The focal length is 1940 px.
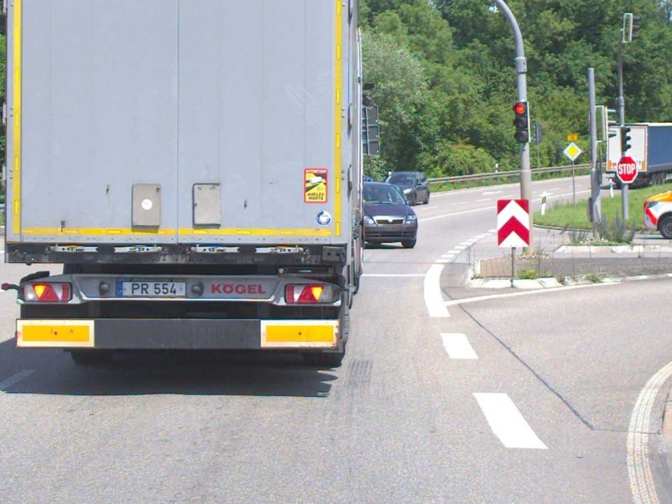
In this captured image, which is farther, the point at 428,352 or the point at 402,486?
the point at 428,352

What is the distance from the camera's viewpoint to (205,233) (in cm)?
1403

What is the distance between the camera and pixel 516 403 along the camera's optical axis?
47.1ft

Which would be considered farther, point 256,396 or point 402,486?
point 256,396

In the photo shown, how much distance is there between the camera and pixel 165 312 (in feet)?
49.1

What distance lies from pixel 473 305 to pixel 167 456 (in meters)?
15.2

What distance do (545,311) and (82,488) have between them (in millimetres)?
15448

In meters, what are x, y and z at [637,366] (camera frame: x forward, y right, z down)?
(17.33, 2.67, 1.01)

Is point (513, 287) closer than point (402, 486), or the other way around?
point (402, 486)

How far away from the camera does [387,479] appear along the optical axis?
1058 cm

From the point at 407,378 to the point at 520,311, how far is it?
8969mm

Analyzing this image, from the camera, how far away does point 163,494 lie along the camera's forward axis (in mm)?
9988

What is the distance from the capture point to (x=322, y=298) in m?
14.1

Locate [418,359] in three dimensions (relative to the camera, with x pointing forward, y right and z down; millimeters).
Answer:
(17797, 748, 977)

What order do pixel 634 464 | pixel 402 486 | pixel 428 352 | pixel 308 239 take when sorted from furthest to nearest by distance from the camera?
pixel 428 352
pixel 308 239
pixel 634 464
pixel 402 486

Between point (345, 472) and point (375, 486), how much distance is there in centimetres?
58

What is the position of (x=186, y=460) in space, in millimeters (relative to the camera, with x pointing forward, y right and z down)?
(11162, -859, 1187)

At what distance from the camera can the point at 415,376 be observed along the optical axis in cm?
1623

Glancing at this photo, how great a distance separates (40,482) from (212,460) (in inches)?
50.9

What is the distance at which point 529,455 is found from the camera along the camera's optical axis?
11.7 metres

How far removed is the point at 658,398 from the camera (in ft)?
48.4

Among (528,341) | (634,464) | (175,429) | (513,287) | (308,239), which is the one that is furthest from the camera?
(513,287)

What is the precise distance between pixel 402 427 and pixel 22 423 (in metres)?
2.52
